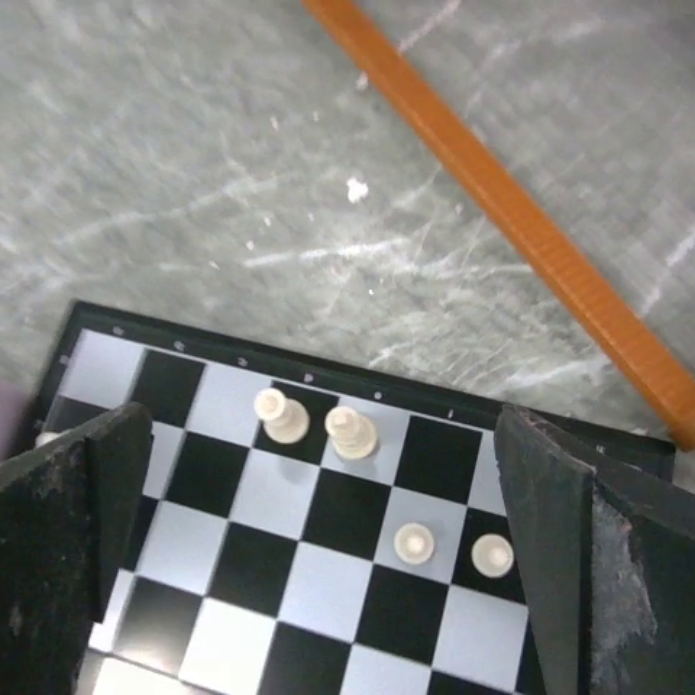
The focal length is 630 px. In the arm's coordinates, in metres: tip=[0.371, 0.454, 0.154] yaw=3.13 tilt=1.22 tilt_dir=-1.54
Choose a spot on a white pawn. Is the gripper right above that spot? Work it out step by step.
White pawn: pixel (349, 427)
Where the gripper would land: (362, 488)
Gap right in the image ≈ -0.004 m
Gap up in the image ≈ 0.022 m
Image right, in the arm's axes = (cos(yaw), sin(yaw)) = (cos(3.13), sin(3.13)) = (-1.000, 0.012)
Image up, in the arm's axes = (-sin(yaw), cos(yaw)) = (-0.012, -1.000)
Move = gap right · image right + gap up · image up = -0.004 · (-1.000, 0.012) + 0.022 · (-0.012, -1.000) = (0.004, -0.022) m
New position = tip + move = (0.371, 0.454) + (0.004, -0.022) = (0.375, 0.432) m
Length of the move = √(0.004² + (-0.022)²) = 0.022 m
Lined up (within 0.02 m)? 0.022 ≥ 0.02, so no
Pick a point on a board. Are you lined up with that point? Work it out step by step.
Board: pixel (272, 601)
Where the gripper would land: (362, 488)
Gap right in the image ≈ -0.036 m
Gap up in the image ≈ -0.044 m
Image right, in the arm's axes = (cos(yaw), sin(yaw)) = (cos(3.13), sin(3.13)) = (-1.000, 0.012)
Image up, in the arm's axes = (-sin(yaw), cos(yaw)) = (-0.012, -1.000)
Move = gap right · image right + gap up · image up = -0.036 · (-1.000, 0.012) + (-0.044) · (-0.012, -1.000) = (0.037, 0.044) m
New position = tip + move = (0.371, 0.454) + (0.037, 0.044) = (0.408, 0.498) m
Length of the move = √(0.037² + 0.044²) = 0.057 m
Lined up (within 0.02 m)? 0.057 ≥ 0.02, so no
